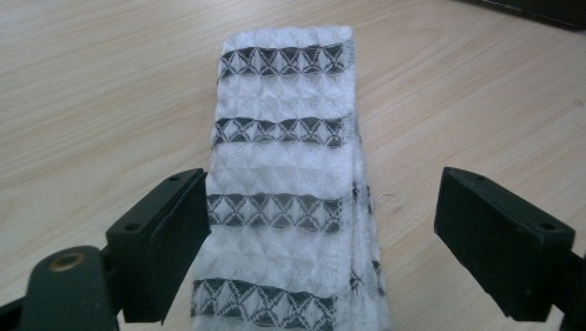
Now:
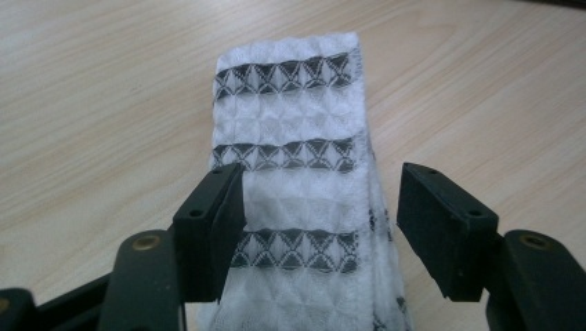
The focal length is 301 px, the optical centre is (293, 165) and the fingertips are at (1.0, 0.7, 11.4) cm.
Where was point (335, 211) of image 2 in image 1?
[322, 180]
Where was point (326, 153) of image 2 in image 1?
[318, 131]
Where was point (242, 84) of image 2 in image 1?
[246, 66]
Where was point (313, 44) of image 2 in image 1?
[311, 34]
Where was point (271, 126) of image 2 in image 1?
[270, 104]
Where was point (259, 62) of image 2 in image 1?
[262, 47]
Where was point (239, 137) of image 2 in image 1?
[241, 112]
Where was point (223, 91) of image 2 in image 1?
[227, 71]
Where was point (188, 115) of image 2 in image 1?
[193, 92]
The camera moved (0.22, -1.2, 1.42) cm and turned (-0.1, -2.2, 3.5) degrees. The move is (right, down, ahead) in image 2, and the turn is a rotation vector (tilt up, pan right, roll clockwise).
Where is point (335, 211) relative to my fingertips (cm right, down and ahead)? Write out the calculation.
Same point in image 1: (322, 180)
Lens distortion: small
With the camera's turn undone = (322, 180) rotated by (0.1, 2.2, -3.5) degrees = (335, 177)
Disparity in y = 177 - 211 = -34 px
Pixels from centre = 177 - 165 = 12 px
Depth = (focal length · move down - pixels from centre · move ahead) / disparity = (301 · (-1.2) - 12 · 1.42) / (-34) = (-361.2 - 17.04) / (-34) = -378.24 / (-34) = 11.1 cm
Right of the camera = (x - centre x) · depth / focal length = (335 - 293) · 11.1 / 301 = 1.5 cm
Down from the camera = (y - centre y) · depth / focal length = (211 - 165) · 11.1 / 301 = 1.7 cm
Offset = (right, down, depth) - fingertips = (1.5, 1.7, 11.1) - (1.0, 0.7, 11.4) = (0.5, 1.0, -0.3) cm
Between the fingers? yes
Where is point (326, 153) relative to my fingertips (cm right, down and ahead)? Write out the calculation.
Same point in image 1: (318, 131)
Lens distortion: small
With the camera's turn undone = (318, 131) rotated by (0.1, 2.2, -3.5) degrees = (328, 129)
Disparity in y = 129 - 153 = -24 px
Pixels from centre = 129 - 165 = -36 px
Depth = (focal length · move down - pixels from centre · move ahead) / disparity = (301 · (-1.2) - (-36) · 1.42) / (-24) = (-361.2 - (-51.12)) / (-24) = -310.08 / (-24) = 12.9 cm
Right of the camera = (x - centre x) · depth / focal length = (326 - 293) · 12.9 / 301 = 1.4 cm
Down from the camera = (y - centre y) · depth / focal length = (153 - 165) · 12.9 / 301 = -0.5 cm
Offset = (right, down, depth) - fingertips = (1.4, -0.5, 12.9) - (1.0, 0.7, 11.4) = (0.4, -1.2, 1.5) cm
Between the fingers? no
